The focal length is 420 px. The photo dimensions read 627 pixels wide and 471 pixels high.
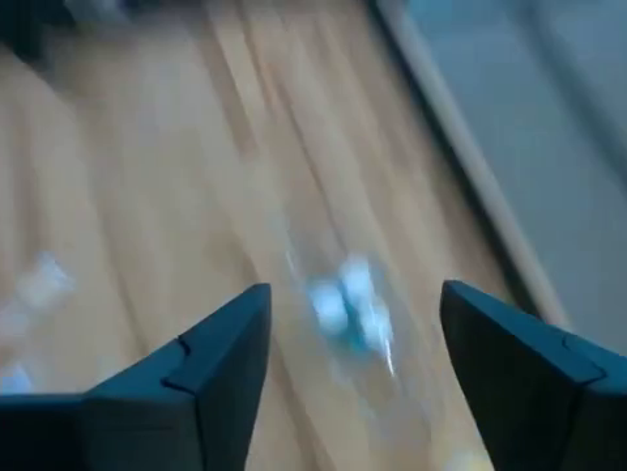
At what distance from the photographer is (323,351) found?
1.298 ft

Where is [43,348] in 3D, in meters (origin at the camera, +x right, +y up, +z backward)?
(-0.237, -0.099, -0.376)

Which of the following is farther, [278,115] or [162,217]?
[278,115]

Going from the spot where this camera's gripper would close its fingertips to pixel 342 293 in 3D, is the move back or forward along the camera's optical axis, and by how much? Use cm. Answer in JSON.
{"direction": "forward", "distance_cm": 30.5}

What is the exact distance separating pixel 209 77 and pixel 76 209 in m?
0.20

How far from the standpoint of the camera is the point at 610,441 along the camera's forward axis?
2.03 inches

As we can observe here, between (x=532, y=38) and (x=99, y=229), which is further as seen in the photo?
(x=532, y=38)

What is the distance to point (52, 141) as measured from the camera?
0.45 m

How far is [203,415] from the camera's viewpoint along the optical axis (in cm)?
6.2

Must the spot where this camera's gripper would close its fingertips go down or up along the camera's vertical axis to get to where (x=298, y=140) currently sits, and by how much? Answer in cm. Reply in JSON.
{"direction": "up", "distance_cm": 12.2}

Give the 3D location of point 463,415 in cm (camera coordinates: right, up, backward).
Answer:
(13.8, -16.6, -38.7)

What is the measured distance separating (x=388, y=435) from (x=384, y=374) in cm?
5.1

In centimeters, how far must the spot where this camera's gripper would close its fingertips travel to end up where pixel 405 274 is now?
32.7

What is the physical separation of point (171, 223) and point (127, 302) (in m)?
0.09

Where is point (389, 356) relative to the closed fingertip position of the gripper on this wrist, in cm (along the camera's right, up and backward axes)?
(5.9, -9.6, -28.9)

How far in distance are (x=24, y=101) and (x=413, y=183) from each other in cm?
43.2

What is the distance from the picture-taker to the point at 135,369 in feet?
0.21

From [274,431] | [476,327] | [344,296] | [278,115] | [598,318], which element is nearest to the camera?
[476,327]

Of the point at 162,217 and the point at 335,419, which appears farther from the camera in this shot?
the point at 162,217

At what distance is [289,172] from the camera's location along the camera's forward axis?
454mm

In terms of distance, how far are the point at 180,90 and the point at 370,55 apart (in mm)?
230

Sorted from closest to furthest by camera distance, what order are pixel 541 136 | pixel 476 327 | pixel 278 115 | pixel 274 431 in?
pixel 476 327
pixel 274 431
pixel 278 115
pixel 541 136

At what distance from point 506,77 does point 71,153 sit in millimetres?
1548

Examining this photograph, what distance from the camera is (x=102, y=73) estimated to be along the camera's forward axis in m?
0.48

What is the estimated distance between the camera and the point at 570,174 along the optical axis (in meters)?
1.43

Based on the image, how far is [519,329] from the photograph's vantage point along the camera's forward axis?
7.4 cm

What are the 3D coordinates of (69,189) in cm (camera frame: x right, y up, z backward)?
(-24.5, 4.7, -43.0)
